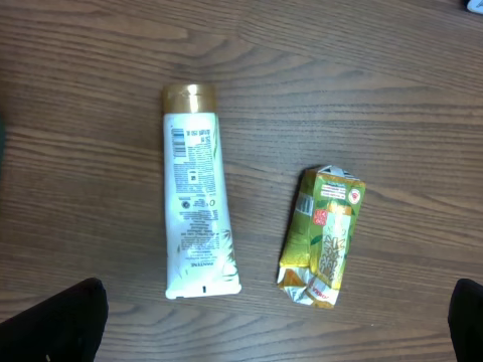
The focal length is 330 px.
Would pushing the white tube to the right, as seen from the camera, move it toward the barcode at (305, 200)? Yes.
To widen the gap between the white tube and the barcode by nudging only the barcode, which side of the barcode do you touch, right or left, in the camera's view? Left.
